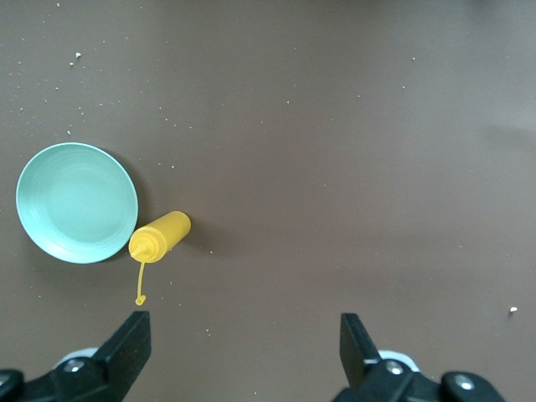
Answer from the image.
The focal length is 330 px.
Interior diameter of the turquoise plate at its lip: 186 millimetres
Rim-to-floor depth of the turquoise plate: 21 millimetres
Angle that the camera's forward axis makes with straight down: 8 deg
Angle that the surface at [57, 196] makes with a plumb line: 88 deg
